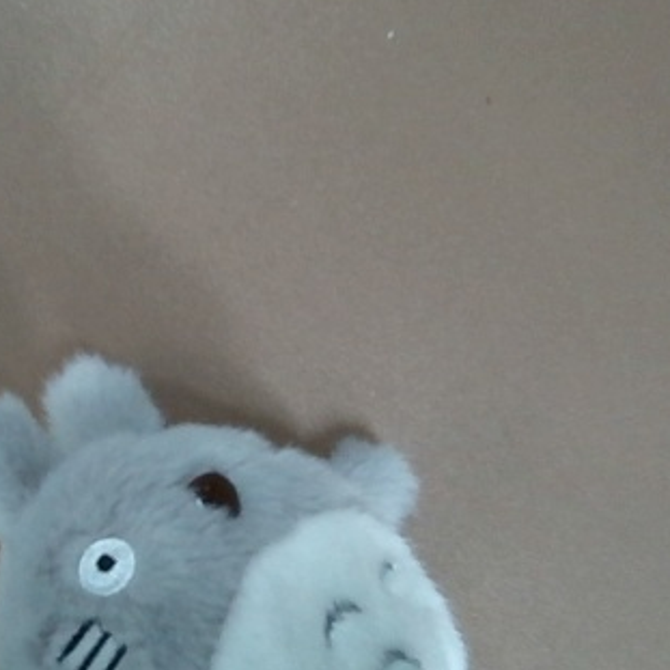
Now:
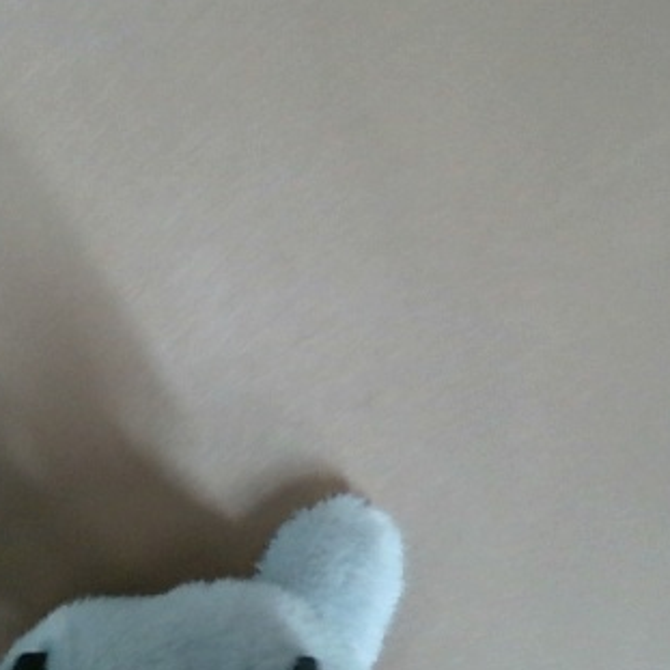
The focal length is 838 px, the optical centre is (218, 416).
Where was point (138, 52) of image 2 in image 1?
[382, 183]
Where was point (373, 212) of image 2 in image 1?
[578, 318]
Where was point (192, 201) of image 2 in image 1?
[419, 303]
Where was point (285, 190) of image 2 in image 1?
[499, 297]
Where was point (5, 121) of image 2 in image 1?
[273, 235]
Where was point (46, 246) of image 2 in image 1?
[296, 336]
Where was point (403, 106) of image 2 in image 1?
[605, 228]
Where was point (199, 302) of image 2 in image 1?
[421, 390]
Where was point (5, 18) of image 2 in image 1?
[280, 157]
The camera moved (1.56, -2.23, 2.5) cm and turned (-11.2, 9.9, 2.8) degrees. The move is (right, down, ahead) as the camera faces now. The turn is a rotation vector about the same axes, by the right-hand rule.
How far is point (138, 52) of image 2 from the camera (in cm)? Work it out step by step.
Same point in image 1: (382, 183)
Lens distortion: small
Without the rotation = (382, 183) rotated by (11.2, -9.9, -2.8) degrees = (225, -5)
Shift in x = 225 - 138 = 87 px
Pixels from centre = 225 - 218 = 7 px
Depth = (focal length * move right - pixels from centre * move ahead) / shift = (838 * 1.56 - 7 * 2.5) / 87 = (1307.28 - 17.5) / 87 = 1289.78 / 87 = 14.8 cm
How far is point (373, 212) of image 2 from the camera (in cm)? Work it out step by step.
Same point in image 1: (578, 318)
Lens distortion: small
Without the rotation = (578, 318) rotated by (11.2, -9.9, -2.8) degrees = (419, 142)
Shift in y = 142 - 212 = -70 px
Pixels from centre = 142 - 416 = -274 px
Depth = (focal length * move down - pixels from centre * move ahead) / shift = (838 * (-2.23) - (-274) * 2.5) / (-70) = (-1868.74 - (-685)) / (-70) = -1183.74 / (-70) = 16.9 cm
